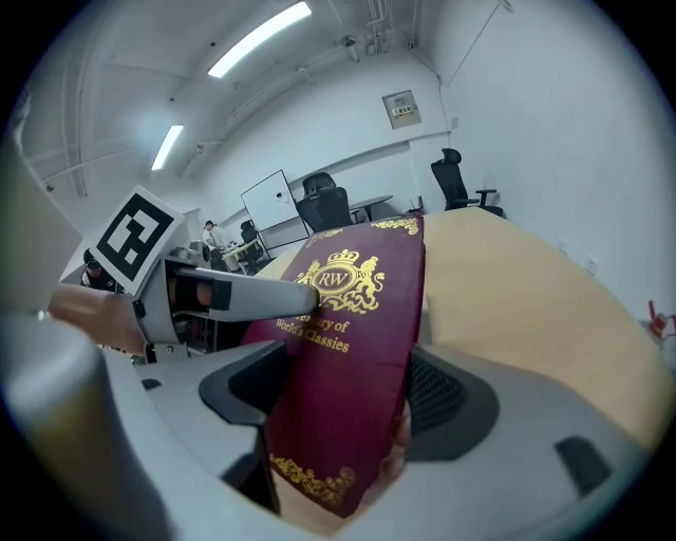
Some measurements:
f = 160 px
Checking the point at (250, 209) against the point at (220, 240), the farther from the camera turns out to be the point at (220, 240).
The point at (268, 129) and the point at (282, 235) sit about 2.07 m from each other.
The estimated depth of the point at (419, 203) from the camera is 2.23 m.
